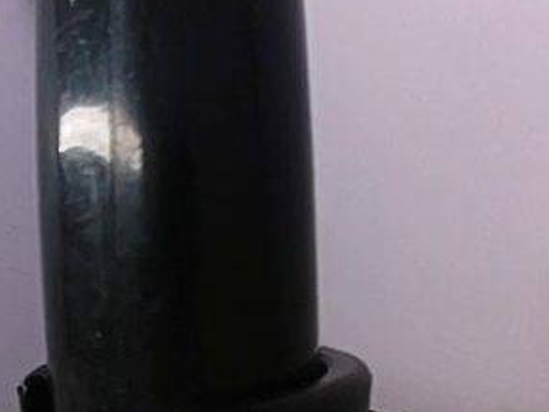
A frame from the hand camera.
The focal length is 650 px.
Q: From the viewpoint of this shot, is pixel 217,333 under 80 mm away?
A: yes
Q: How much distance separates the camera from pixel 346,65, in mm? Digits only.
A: 541
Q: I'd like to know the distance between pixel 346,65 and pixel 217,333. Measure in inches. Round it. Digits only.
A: 20
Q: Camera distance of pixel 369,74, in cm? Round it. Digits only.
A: 53
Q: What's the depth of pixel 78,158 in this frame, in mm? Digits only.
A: 60
